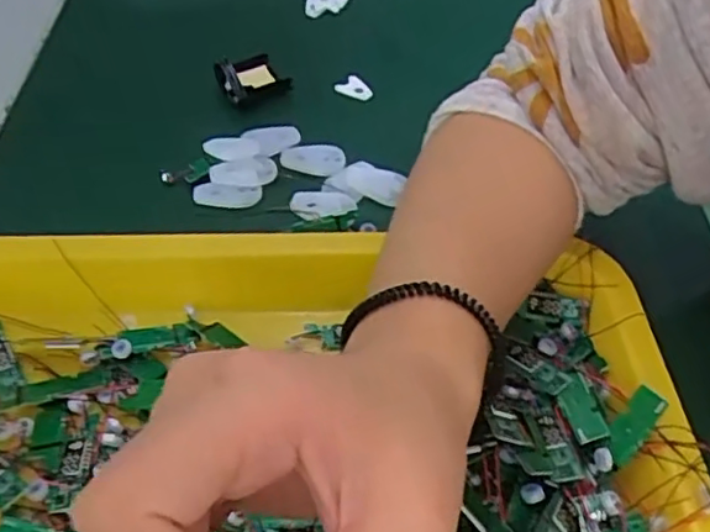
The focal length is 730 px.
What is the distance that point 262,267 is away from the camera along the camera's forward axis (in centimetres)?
33.2

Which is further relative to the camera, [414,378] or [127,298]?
[127,298]

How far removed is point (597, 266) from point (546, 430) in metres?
0.09

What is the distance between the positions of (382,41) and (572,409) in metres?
0.37

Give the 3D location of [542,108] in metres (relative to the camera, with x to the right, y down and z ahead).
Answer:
(0.077, -0.065, 0.296)

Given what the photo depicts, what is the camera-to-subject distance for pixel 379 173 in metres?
0.40

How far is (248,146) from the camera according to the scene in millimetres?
406

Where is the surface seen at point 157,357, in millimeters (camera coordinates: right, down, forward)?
(-85, 39, 311)

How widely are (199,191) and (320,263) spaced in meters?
0.10

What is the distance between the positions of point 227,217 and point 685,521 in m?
0.25

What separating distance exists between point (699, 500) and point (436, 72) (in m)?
0.45

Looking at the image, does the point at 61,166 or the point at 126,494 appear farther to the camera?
the point at 61,166

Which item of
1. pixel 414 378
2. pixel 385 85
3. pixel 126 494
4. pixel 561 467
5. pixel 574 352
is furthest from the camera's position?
pixel 385 85

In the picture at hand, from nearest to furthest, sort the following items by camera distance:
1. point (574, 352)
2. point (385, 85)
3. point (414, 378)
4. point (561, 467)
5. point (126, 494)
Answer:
point (126, 494) < point (414, 378) < point (561, 467) < point (574, 352) < point (385, 85)

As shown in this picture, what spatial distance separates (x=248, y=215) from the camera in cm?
38.1

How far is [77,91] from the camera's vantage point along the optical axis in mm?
568

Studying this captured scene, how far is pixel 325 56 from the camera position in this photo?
1.840 ft

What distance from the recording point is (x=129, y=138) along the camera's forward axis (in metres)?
0.61

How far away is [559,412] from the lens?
11.34 inches

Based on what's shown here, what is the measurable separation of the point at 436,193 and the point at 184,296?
128 mm

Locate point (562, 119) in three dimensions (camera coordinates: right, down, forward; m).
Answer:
(0.083, -0.059, 0.290)

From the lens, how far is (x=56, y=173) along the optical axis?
629 millimetres

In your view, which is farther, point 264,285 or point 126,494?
point 264,285
